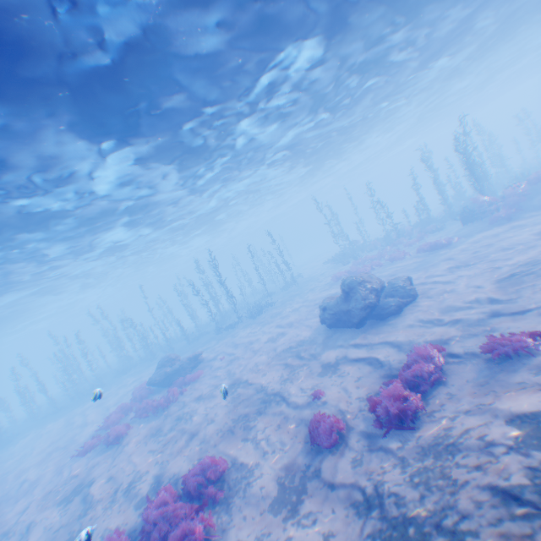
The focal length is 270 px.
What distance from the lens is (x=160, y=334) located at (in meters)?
53.6

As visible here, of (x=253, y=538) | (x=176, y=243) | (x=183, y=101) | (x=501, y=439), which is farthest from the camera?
(x=176, y=243)

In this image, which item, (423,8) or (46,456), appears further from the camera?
(46,456)

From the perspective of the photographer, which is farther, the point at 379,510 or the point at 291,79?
the point at 291,79

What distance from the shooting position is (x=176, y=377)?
62.6 feet

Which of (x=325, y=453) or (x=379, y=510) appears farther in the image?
(x=325, y=453)

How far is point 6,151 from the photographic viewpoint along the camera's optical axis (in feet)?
31.4

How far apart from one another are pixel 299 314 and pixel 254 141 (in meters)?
13.0

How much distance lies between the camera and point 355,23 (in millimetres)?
11906

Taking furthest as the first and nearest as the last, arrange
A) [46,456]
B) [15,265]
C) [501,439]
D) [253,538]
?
[15,265]
[46,456]
[253,538]
[501,439]

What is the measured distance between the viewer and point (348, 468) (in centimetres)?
628

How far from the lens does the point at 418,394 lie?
702 centimetres

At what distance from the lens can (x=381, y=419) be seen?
730 centimetres

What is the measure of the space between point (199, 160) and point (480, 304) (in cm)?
1683

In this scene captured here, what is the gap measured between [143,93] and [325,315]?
13126mm

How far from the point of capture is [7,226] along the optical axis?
14.3m

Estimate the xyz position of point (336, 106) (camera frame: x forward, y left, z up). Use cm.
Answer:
(1991, -488, 1210)

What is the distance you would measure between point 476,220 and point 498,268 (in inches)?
444

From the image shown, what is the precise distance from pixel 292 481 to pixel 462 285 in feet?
36.2

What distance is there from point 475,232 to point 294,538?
21455 millimetres

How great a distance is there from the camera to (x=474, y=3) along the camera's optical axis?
15203 mm

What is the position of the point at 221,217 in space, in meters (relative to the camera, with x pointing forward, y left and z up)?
(39.69, 7.13, 7.75)

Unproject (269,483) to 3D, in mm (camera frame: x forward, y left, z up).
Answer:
(7102, 33, -5604)
